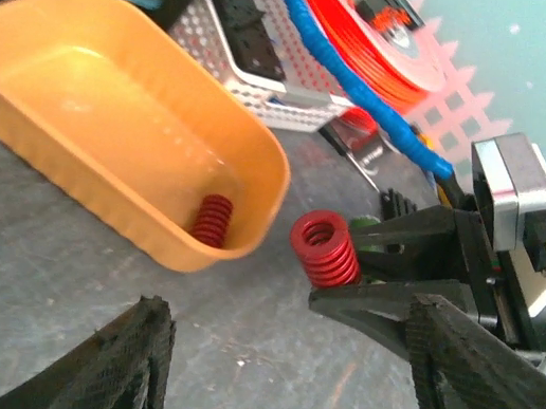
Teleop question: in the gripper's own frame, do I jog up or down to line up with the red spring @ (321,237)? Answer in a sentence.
It's down in the gripper's frame.
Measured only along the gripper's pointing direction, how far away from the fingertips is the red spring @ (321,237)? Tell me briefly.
0.117m or so.
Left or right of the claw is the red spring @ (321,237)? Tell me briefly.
Right!
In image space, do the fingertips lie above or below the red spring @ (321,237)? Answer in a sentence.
In the shot, the fingertips are below the red spring @ (321,237).
